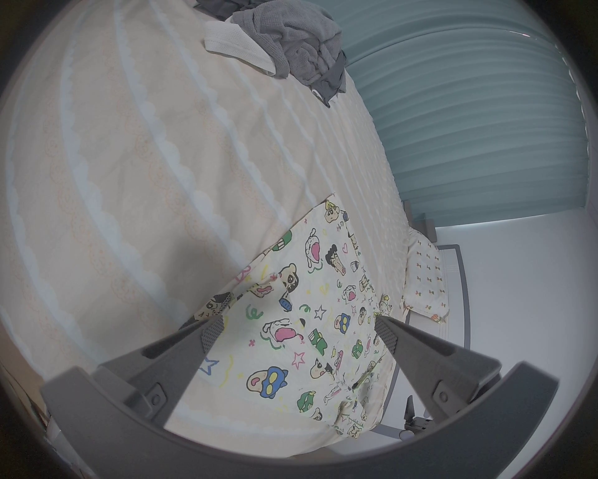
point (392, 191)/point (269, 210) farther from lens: Point (392, 191)
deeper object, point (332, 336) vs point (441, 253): Point (441, 253)
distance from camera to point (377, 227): 0.50 m
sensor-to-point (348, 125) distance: 0.46 m
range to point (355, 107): 0.60 m
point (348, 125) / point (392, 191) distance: 0.54 m
